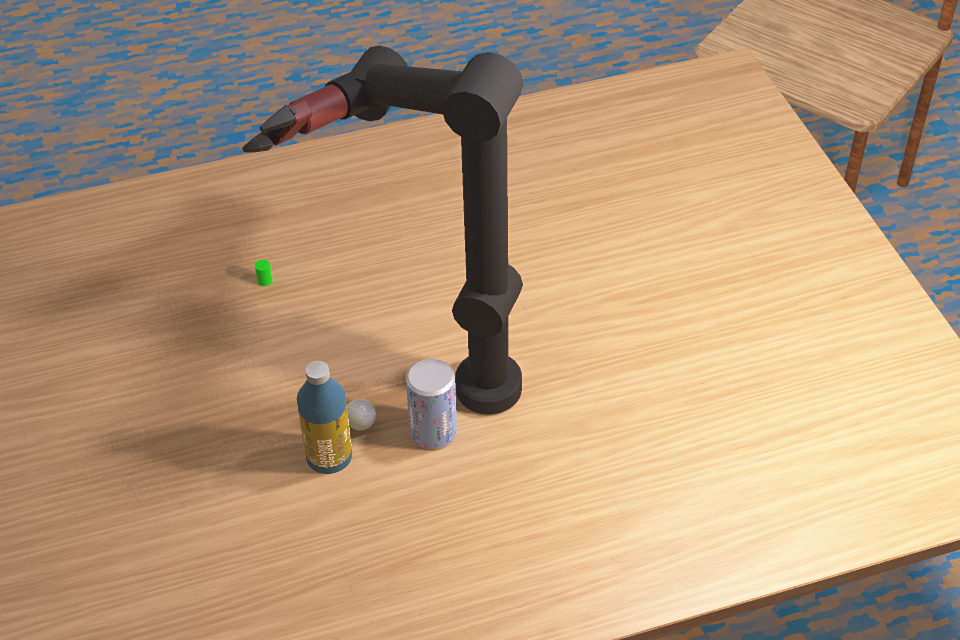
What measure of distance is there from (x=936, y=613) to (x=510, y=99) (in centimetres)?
157.3

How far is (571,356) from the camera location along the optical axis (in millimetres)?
2181

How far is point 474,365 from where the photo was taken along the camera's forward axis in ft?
6.790

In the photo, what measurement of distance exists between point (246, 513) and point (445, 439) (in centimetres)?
28.7

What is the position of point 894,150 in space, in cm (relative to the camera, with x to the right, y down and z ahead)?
(102.6, -41.9, 369.8)

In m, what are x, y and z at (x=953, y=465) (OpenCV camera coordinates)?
(0.646, 0.198, 2.039)

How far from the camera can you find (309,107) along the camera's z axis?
1.961m

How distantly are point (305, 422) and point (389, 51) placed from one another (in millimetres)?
527

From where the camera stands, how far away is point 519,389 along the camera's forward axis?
2108 millimetres

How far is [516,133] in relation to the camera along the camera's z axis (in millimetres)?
2521

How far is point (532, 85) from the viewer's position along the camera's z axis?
3.888 m

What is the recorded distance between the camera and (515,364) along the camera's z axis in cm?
212.5

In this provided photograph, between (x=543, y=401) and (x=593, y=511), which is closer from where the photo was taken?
(x=593, y=511)

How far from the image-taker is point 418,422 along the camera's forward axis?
2.029m

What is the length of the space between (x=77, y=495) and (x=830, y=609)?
4.837ft

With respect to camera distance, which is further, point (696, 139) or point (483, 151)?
point (696, 139)

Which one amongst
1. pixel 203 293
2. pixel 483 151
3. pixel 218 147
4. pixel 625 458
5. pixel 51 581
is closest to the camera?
pixel 483 151

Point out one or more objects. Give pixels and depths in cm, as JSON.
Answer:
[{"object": "can", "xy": [431, 403], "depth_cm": 199.1}, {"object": "cylinder", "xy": [263, 272], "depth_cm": 226.3}]
